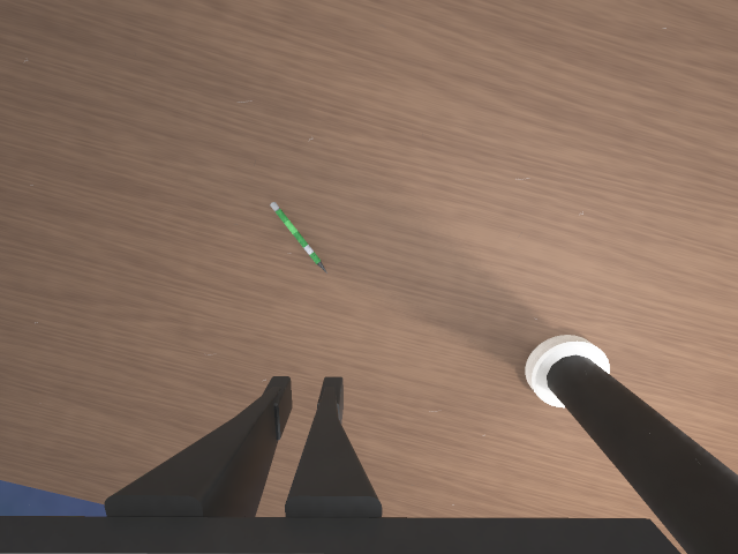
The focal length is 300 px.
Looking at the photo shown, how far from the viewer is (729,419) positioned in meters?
0.383

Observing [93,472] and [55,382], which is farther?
[93,472]

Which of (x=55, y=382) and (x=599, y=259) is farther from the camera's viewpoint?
(x=55, y=382)

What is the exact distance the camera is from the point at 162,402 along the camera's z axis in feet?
1.351

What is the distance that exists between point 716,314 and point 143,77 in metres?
0.687

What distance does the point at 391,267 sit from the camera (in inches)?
13.77

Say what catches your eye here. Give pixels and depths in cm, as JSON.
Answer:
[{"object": "pen", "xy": [296, 234], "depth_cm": 33.7}]

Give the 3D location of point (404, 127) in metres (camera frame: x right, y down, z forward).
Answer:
(0.037, -0.155, 0.311)

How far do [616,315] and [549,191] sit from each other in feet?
0.567

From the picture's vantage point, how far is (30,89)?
31.6 cm

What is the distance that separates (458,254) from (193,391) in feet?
1.284

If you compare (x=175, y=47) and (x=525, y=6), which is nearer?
(x=525, y=6)

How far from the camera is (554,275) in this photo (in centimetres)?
34.4

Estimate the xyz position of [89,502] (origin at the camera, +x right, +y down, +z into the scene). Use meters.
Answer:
(-1.347, 1.086, 1.440)

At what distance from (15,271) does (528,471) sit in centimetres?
71.8

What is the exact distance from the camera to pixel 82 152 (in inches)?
13.02

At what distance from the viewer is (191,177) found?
333 millimetres

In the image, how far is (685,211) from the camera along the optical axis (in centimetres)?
32.1
